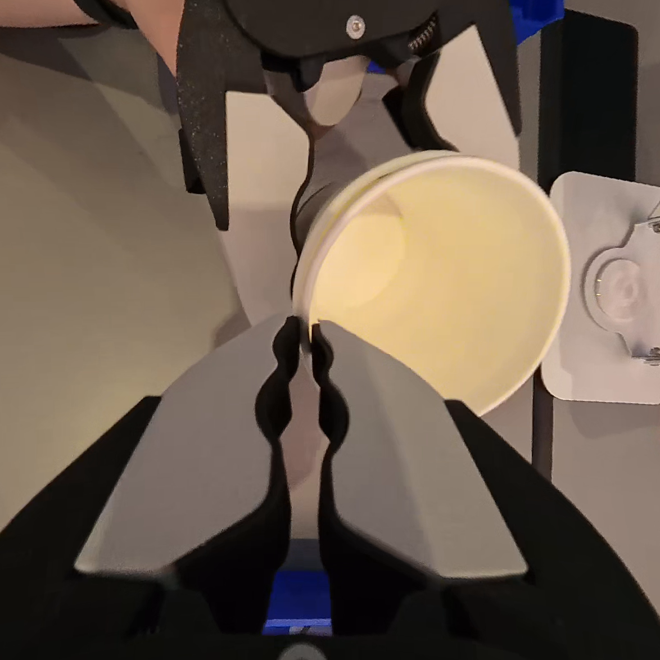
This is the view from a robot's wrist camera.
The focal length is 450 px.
As the crow flies, the surface at (273,130) to the surface at (398,298) is 8 centimeters.
The vector from the surface at (208,267) to the surface at (293,607) has a length of 26 centimeters.
Comparing how far the surface at (398,298) and the surface at (273,130) are from the camera, the farther is the surface at (398,298).
The range from the camera to the surface at (208,267) is 37 centimeters.
From the viewpoint of this photo, the surface at (293,607) is 29 centimeters away.
Measured from the camera, the closer of the surface at (75,421) and the surface at (250,538) is the surface at (250,538).
The surface at (271,83) has a depth from the camera of 17 centimeters.
